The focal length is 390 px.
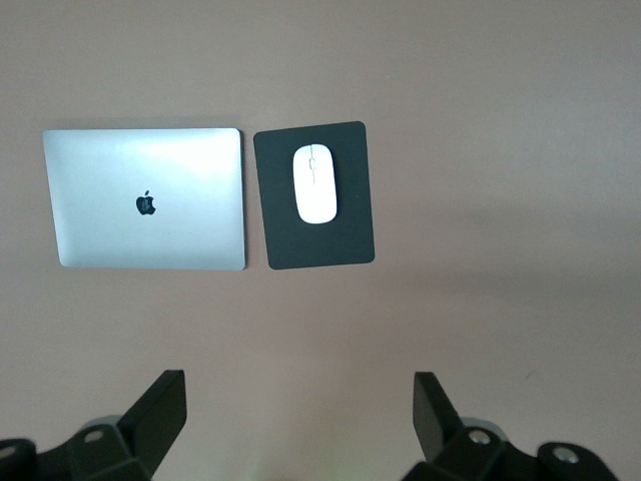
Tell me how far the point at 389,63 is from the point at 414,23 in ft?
0.20

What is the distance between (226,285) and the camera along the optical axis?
613 millimetres

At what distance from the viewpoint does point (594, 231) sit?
0.56 m

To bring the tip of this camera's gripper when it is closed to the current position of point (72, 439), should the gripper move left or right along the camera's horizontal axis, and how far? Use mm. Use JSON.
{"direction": "left", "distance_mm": 58}

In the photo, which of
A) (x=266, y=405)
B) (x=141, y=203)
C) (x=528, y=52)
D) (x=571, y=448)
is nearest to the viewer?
(x=571, y=448)

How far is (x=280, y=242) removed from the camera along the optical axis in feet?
1.95

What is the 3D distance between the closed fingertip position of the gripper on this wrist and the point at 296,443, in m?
0.57

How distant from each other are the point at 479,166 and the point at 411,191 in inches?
4.03

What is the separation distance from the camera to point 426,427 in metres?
0.13

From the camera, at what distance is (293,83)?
1.802 ft

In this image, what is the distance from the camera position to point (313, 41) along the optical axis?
537 mm

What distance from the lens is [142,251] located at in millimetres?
606

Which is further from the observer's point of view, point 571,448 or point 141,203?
point 141,203

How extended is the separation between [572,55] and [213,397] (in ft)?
2.44

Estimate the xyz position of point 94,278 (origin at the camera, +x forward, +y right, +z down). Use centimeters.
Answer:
(62.4, -37.1, 5.4)

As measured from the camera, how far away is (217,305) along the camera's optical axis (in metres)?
0.62

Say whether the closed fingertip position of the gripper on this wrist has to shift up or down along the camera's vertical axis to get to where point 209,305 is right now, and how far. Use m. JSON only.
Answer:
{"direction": "down", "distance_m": 0.034}

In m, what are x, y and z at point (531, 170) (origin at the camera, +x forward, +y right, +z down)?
(0.553, 0.298, -0.106)

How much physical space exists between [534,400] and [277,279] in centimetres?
45.6

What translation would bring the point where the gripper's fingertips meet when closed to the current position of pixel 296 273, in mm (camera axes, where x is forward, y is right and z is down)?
(438, -31, -19)

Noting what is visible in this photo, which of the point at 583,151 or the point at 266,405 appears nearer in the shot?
the point at 583,151

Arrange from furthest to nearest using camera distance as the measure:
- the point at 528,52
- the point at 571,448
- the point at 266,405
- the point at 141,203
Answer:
1. the point at 266,405
2. the point at 141,203
3. the point at 528,52
4. the point at 571,448

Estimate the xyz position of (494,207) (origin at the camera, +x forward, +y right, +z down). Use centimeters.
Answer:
(56.6, 25.0, -5.4)

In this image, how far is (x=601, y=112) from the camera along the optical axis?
20.96 inches

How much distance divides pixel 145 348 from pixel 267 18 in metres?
0.54

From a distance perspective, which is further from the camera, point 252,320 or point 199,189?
point 252,320

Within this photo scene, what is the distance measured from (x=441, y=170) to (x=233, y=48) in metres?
0.34
